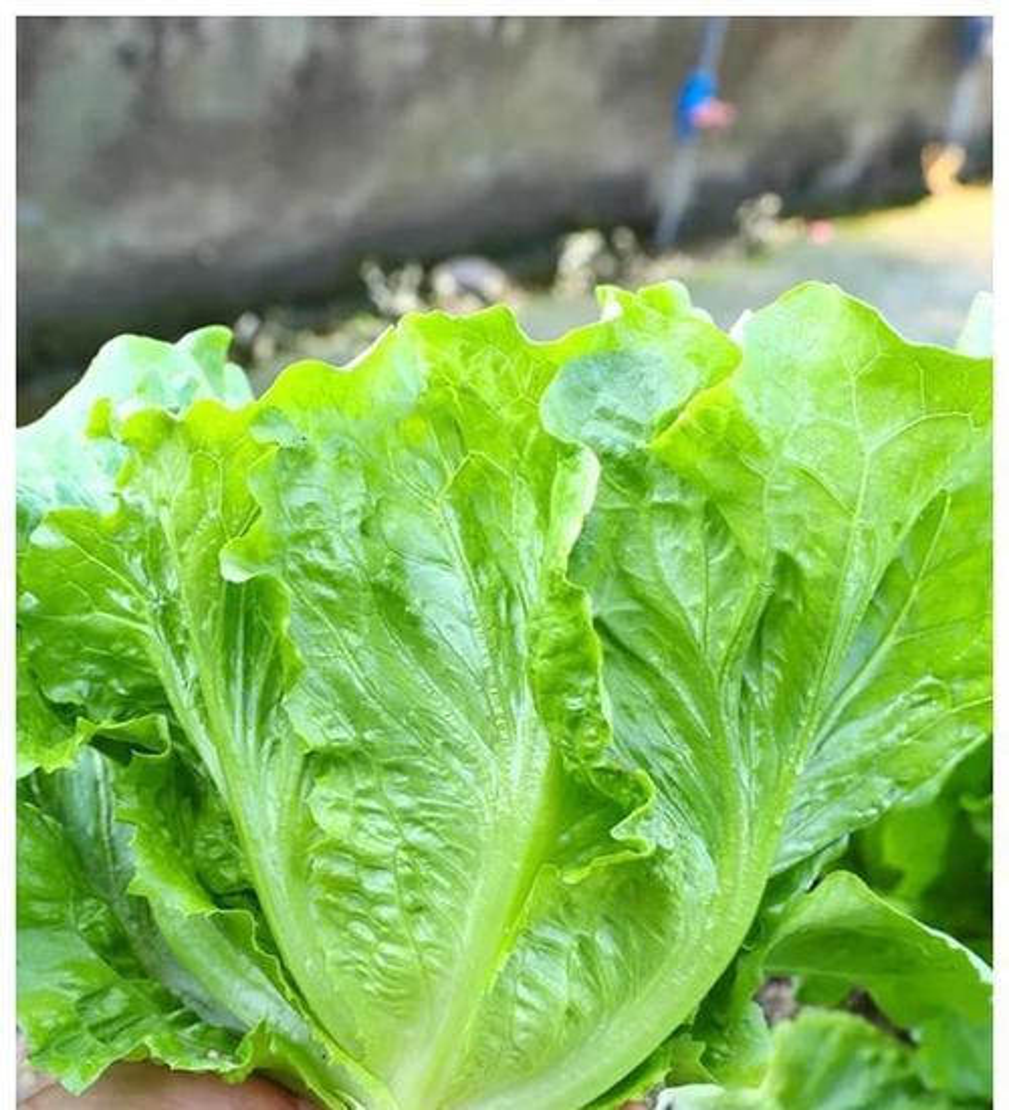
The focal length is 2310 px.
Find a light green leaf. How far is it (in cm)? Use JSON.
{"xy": [111, 400], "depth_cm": 59.5}
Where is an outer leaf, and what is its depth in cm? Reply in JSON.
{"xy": [99, 949], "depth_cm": 58.6}
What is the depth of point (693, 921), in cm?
55.7
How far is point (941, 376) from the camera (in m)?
0.55
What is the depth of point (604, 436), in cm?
55.2
